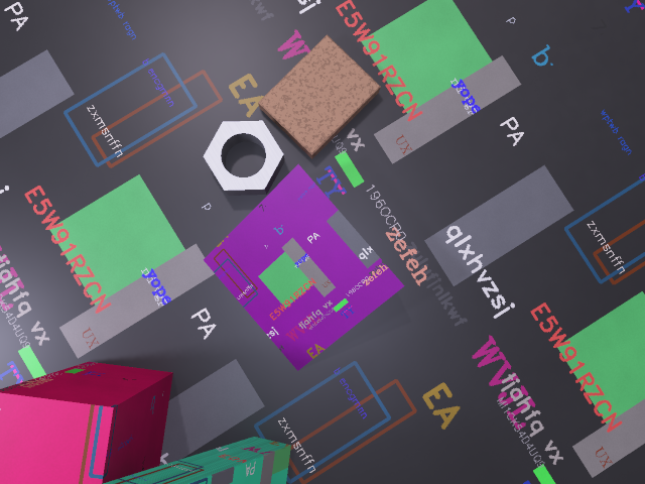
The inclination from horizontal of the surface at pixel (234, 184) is 0°.
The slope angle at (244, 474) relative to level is 67°.
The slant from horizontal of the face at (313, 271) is 30°.
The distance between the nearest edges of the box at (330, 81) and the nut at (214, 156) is 0.7 centimeters.
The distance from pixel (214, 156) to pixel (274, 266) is 6.9 centimeters.
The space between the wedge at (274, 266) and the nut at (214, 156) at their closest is 0.5 centimeters.
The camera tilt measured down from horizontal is 86°.
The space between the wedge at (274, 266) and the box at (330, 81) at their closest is 1.3 centimeters.
